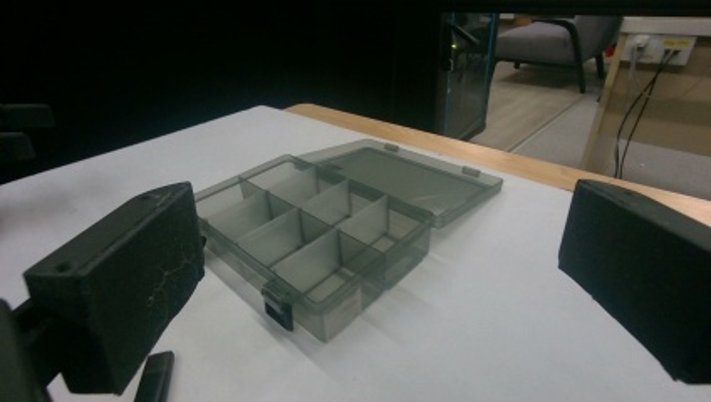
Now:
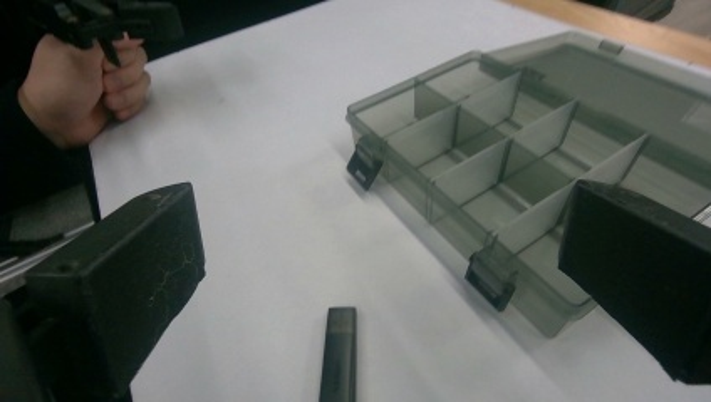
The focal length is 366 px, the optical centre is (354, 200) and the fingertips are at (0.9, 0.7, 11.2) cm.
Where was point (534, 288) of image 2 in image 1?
[299, 302]
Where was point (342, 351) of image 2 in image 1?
[154, 386]
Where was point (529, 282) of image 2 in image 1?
[298, 299]
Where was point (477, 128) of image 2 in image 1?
[280, 205]
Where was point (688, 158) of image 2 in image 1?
[408, 205]
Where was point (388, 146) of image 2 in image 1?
[207, 224]
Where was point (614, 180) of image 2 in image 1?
[380, 229]
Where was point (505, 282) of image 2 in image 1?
[282, 302]
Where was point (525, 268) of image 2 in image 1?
[294, 290]
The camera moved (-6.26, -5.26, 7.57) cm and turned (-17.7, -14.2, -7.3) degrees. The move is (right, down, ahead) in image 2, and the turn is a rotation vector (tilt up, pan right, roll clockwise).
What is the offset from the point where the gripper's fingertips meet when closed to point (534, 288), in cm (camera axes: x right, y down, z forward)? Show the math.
Match in image 1: (299, 302)
Lens distortion: small
With the camera's turn undone = (299, 302) rotated by (17.7, 14.2, 7.3) degrees = (386, 184)
Parallax in x = 386 - 534 = -148 px
Pixels from centre = 386 - 354 = 32 px
Depth = (focal length * move right - pixels from centre * move ahead) / parallax = (366 * (-6.26) - 32 * 7.57) / (-148) = (-2291.16 - 242.24) / (-148) = -2533.4 / (-148) = 17.1 cm
Right of the camera = (x - centre x) * depth / focal length = (534 - 354) * 17.1 / 366 = 8.4 cm
Down from the camera = (y - centre y) * depth / focal length = (288 - 200) * 17.1 / 366 = 4.1 cm
From the fingertips = (right, down, depth) - fingertips = (8.4, 4.1, 17.1) - (0.9, 0.7, 11.2) = (7.5, 3.4, 5.9) cm
If I closed now, would that point be between the fingertips? no
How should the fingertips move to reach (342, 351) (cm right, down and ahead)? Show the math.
Match in image 1: (154, 386)
Lens distortion: small
With the camera's turn undone = (154, 386) rotated by (17.7, 14.2, 7.3) degrees = (260, 233)
Parallax in y = 233 - 351 = -118 px
Pixels from centre = 233 - 200 = 33 px
Depth = (focal length * move down - pixels from centre * move ahead) / parallax = (366 * (-5.26) - 33 * 7.57) / (-118) = (-1925.16 - 249.81) / (-118) = -2174.97 / (-118) = 18.4 cm
Right of the camera = (x - centre x) * depth / focal length = (342 - 354) * 18.4 / 366 = -0.6 cm
Down from the camera = (y - centre y) * depth / focal length = (351 - 200) * 18.4 / 366 = 7.6 cm
From the fingertips = (right, down, depth) - fingertips = (-0.6, 7.6, 18.4) - (0.9, 0.7, 11.2) = (-1.5, 6.9, 7.2) cm
If I closed now, would that point be between the fingertips? no
